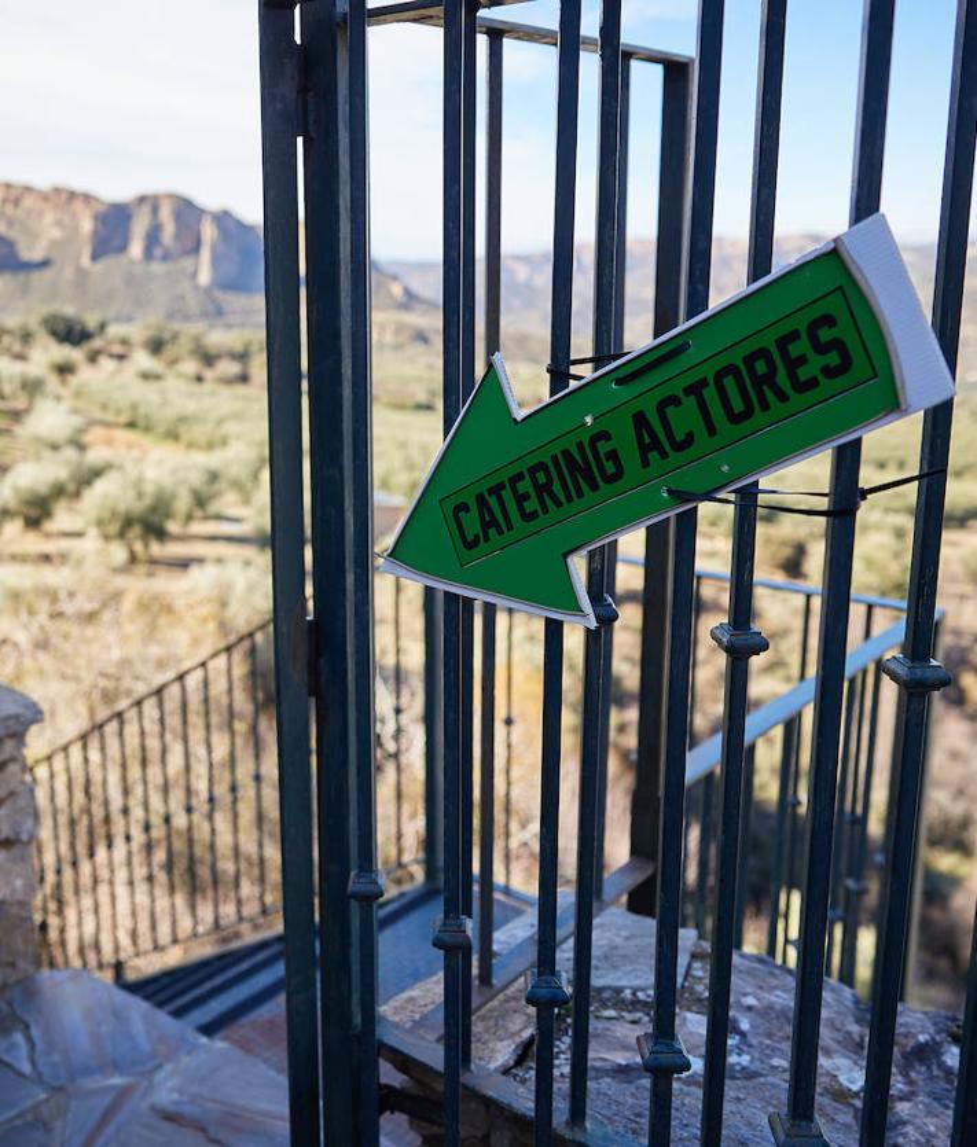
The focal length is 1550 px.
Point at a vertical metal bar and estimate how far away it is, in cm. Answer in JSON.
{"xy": [287, 555], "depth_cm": 157.2}
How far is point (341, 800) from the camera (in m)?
1.580
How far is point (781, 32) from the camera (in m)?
1.233
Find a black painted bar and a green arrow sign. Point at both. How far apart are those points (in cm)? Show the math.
Black painted bar: pixel (492, 609), depth ≈ 162.2 cm
Green arrow sign: pixel (671, 426), depth ≈ 126.2 cm
Difference in the image plane ≈ 21.4 cm
Depth difference = 162.2 - 126.2 = 36.0 cm
Straight-line distance = √(difference in the image plane² + depth difference²) = √(21.4² + 36.0²) = 41.9 cm
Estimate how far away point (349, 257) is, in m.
1.470
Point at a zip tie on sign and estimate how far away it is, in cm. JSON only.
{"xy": [801, 493], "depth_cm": 116.7}
